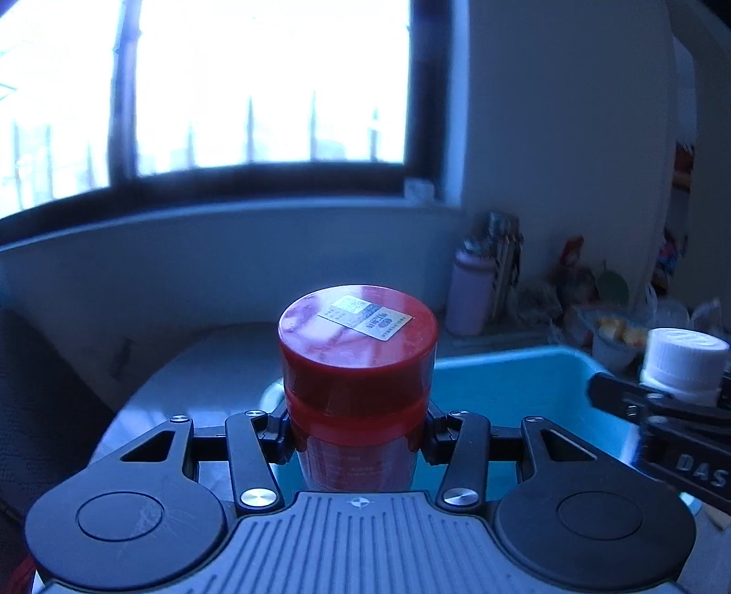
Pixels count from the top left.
Which one is farther, camera-wise: the red-capped bottle or the point at (607, 364)?
point at (607, 364)
Where in the image can you see the blue bin?
(525, 389)
